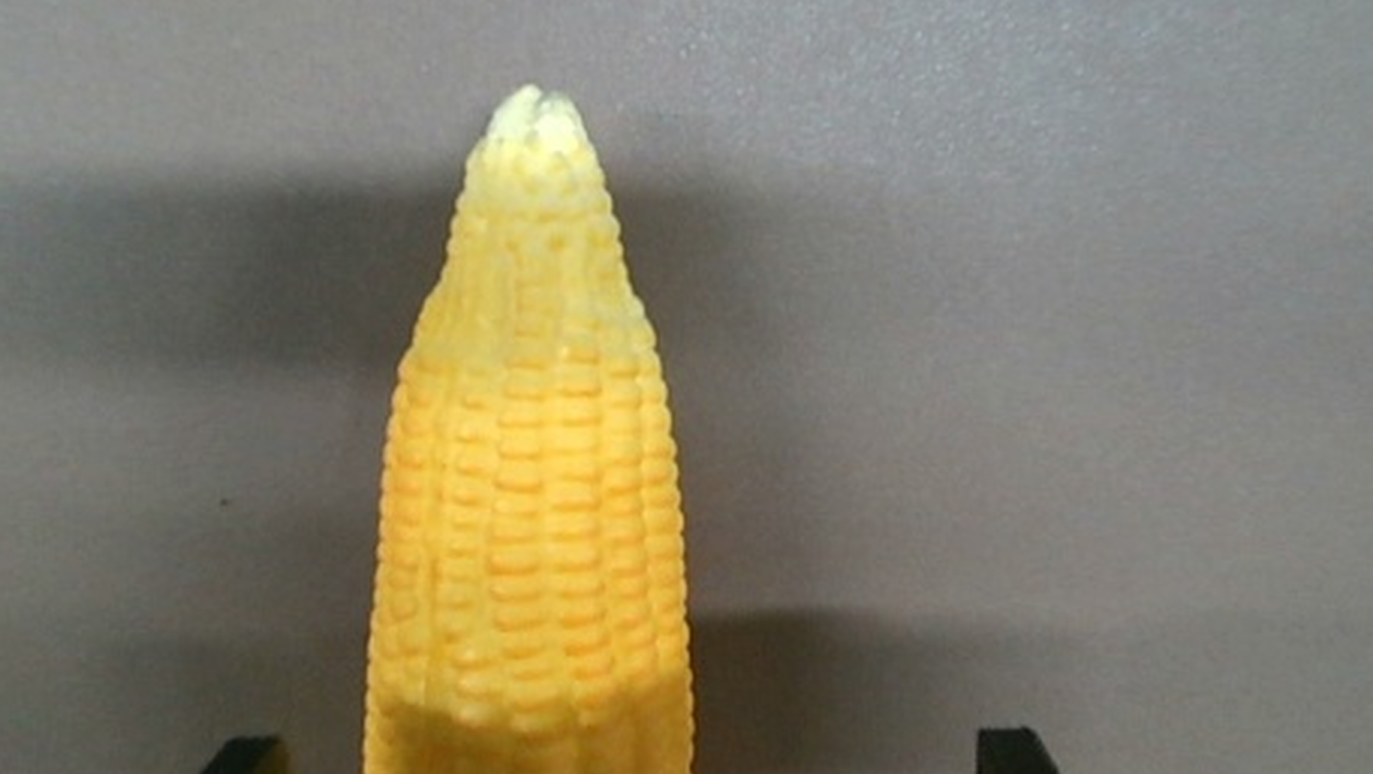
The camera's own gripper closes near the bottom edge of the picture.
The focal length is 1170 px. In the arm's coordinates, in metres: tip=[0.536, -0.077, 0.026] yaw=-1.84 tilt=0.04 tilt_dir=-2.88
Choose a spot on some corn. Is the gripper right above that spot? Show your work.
Corn: pixel (537, 588)
Where the gripper would land: (637, 748)
Offset right in the image ≈ -0.012 m
Offset up in the image ≈ 0.027 m
Image right, in the arm's axes = (cos(yaw), sin(yaw)) = (cos(-1.84), sin(-1.84)) = (-0.266, -0.964)
Image up, in the arm's axes = (-sin(yaw), cos(yaw)) = (0.964, -0.266)
Move = offset right × image right + offset up × image up = -0.012 × (-0.266, -0.964) + 0.027 × (0.964, -0.266) = (0.029, 0.004) m
Goal = tip + move = (0.536, -0.077) + (0.029, 0.004) = (0.565, -0.073) m
Distance to move = √(0.029² + 0.004²) = 0.029 m
Lined up (within 0.02 m)? 0.029 ≥ 0.02, so no
